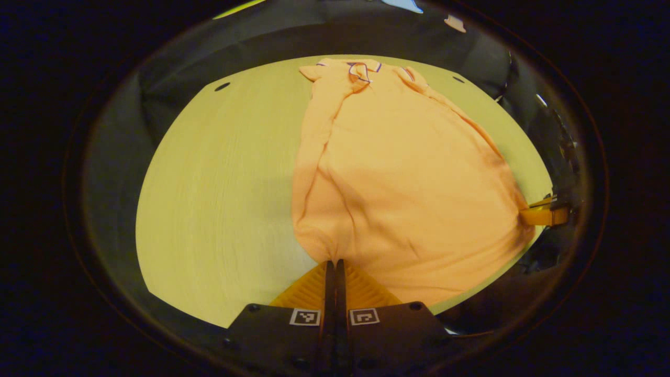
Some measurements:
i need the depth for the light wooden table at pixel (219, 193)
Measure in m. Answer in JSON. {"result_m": 0.170}
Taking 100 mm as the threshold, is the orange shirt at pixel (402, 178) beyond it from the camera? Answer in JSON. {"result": true}
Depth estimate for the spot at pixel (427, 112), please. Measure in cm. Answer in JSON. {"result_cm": 22.3}
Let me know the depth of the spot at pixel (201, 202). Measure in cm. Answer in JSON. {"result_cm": 16.5}
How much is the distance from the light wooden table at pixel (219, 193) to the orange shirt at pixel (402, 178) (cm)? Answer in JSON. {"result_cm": 21.3}
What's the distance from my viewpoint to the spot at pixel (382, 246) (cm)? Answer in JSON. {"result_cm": 13.7}
